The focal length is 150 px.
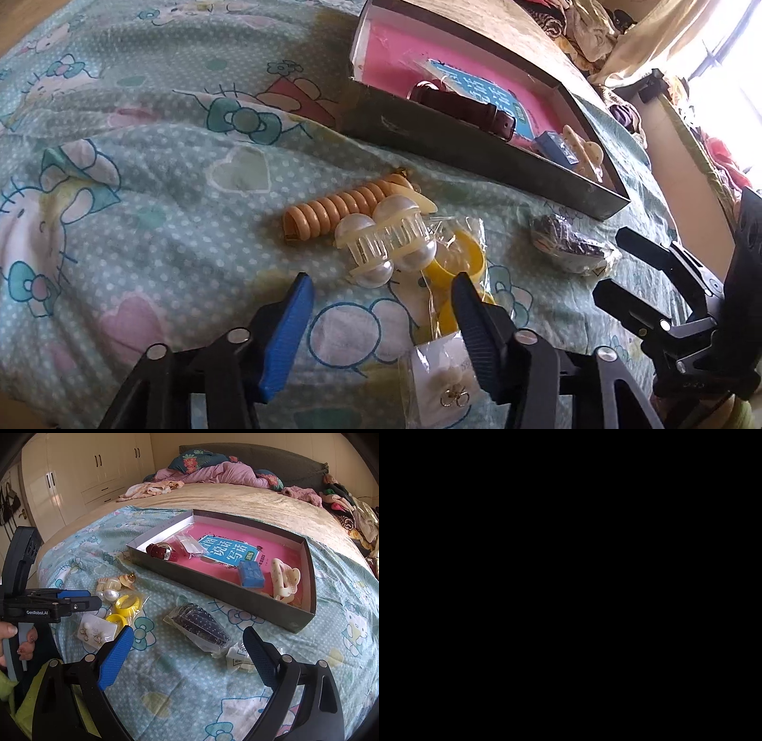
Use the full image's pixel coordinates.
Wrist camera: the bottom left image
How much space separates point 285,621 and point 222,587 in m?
0.087

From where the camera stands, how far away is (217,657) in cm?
14.0

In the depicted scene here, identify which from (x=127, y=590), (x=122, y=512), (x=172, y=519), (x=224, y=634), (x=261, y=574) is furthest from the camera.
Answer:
(x=122, y=512)

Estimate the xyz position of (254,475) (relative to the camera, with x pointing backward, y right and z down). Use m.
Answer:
(-0.977, 0.639, -1.099)

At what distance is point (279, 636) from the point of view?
0.468 ft

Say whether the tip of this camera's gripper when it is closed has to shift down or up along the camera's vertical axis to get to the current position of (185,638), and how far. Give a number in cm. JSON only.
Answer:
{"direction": "down", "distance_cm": 2.0}

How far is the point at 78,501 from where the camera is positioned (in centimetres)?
131.3

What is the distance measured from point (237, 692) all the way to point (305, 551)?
27.3 cm

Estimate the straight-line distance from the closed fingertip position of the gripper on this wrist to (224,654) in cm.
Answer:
4.5

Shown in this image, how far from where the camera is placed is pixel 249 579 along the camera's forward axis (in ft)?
0.568

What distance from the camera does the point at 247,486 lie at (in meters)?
1.016

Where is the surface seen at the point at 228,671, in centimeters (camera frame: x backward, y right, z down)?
(-12.9, 4.1, 8.6)

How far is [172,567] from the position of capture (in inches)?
7.57

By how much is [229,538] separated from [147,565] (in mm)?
185

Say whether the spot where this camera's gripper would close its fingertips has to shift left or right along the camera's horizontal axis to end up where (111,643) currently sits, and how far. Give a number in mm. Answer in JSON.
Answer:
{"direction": "left", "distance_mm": 55}

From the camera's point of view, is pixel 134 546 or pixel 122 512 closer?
pixel 134 546

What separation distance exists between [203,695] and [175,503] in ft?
2.141

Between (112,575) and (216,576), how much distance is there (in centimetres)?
18.5

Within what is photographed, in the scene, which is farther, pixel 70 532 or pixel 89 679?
pixel 70 532

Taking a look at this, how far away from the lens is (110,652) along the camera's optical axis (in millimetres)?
75

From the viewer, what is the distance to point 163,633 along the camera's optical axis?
16.4 cm

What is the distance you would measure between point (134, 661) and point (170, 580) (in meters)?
0.124

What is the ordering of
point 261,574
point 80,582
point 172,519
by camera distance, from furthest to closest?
point 172,519 > point 80,582 > point 261,574

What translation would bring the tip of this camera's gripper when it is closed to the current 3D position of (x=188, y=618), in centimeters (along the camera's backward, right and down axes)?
(-1.8, -0.1, -0.6)

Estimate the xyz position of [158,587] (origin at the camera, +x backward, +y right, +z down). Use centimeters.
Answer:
(-19.8, -4.1, -0.2)

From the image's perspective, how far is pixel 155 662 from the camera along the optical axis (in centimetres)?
13.8
